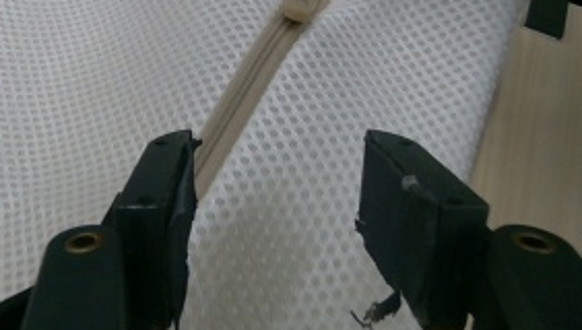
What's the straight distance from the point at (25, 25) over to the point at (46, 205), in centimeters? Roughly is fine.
~9 centimeters
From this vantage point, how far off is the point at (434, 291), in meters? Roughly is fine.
Roughly 0.08 meters from the viewpoint.
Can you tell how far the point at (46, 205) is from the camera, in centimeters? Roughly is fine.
That's 16 centimeters.
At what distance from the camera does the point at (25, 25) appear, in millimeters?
191 millimeters from the camera.
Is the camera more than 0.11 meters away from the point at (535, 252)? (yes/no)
no
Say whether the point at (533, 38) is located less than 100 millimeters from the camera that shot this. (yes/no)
no
